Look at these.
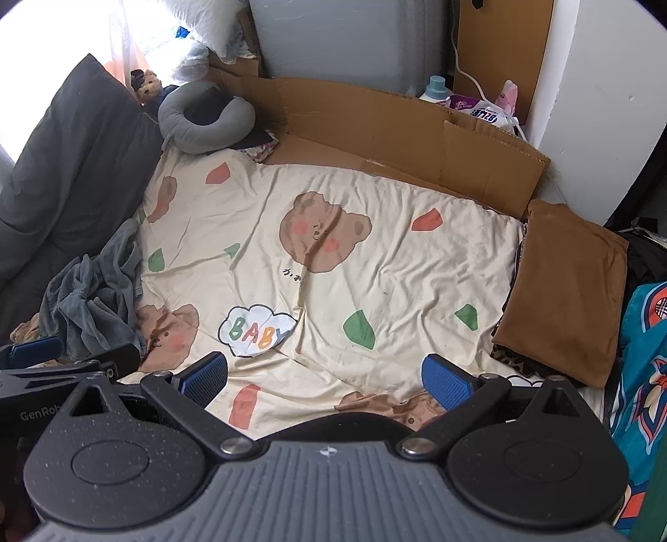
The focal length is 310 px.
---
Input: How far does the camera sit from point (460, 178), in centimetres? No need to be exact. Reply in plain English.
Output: The distance between the camera and point (460, 178) comes out to 68 centimeters.
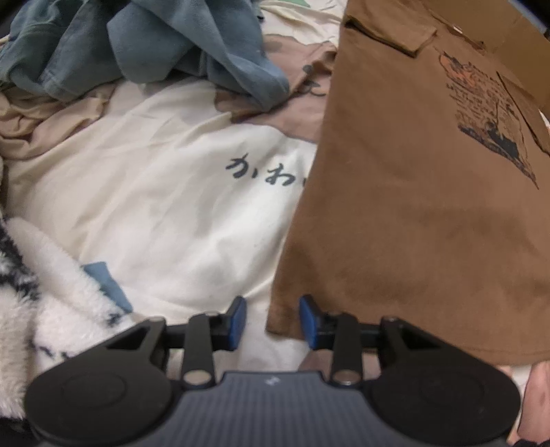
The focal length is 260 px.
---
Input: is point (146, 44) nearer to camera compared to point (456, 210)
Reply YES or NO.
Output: YES
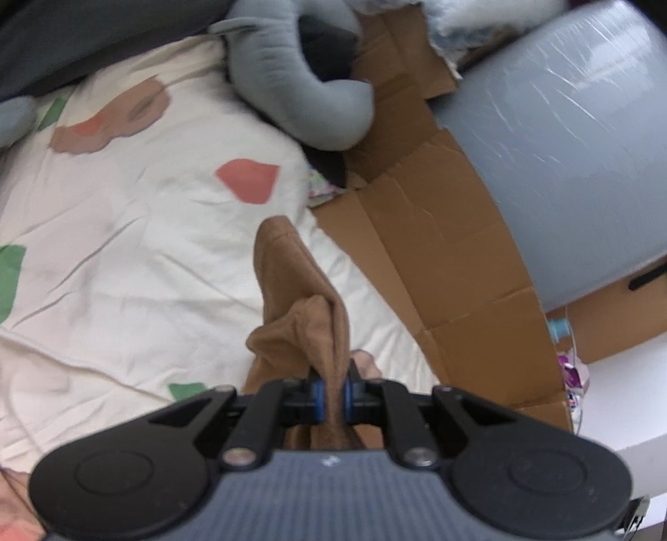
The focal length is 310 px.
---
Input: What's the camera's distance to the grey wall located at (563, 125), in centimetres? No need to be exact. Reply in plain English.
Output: The range from the camera to the grey wall located at (563, 125) is 34 centimeters.
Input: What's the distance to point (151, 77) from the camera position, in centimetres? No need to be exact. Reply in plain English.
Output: From where the picture was taken, point (151, 77) is about 25 centimeters away.
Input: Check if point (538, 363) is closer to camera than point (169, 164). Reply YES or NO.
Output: NO
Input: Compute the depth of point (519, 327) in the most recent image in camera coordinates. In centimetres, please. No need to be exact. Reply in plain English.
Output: The distance between the lens and point (519, 327) in the most recent image is 45 centimeters.
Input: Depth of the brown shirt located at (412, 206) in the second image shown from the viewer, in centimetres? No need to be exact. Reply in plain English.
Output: The scene depth at the brown shirt located at (412, 206) in the second image shown is 18 centimeters.
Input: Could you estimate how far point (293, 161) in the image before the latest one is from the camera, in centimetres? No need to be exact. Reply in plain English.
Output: From where the picture was taken, point (293, 161) in the image before the latest one is about 18 centimeters away.
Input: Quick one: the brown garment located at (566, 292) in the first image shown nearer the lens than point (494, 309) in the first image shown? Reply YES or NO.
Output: YES
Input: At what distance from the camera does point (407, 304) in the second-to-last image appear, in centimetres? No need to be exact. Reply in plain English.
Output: Measured from the camera, point (407, 304) in the second-to-last image is 16 centimeters away.
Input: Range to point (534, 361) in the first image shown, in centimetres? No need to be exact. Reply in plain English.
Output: The distance between the camera and point (534, 361) in the first image shown comes out to 46 centimeters.
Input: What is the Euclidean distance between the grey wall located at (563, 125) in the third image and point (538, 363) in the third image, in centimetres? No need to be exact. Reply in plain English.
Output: A straight line from the grey wall located at (563, 125) in the third image to point (538, 363) in the third image would be 42 centimeters long.
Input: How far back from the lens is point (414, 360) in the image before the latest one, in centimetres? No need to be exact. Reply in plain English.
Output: Point (414, 360) in the image before the latest one is at a depth of 6 centimeters.
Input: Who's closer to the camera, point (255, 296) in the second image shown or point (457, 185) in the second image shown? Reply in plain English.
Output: Of point (457, 185) in the second image shown and point (255, 296) in the second image shown, the one nearer the lens is point (255, 296) in the second image shown.
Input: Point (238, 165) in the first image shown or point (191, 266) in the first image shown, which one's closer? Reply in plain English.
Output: Between point (191, 266) in the first image shown and point (238, 165) in the first image shown, the one closer to the camera is point (191, 266) in the first image shown.
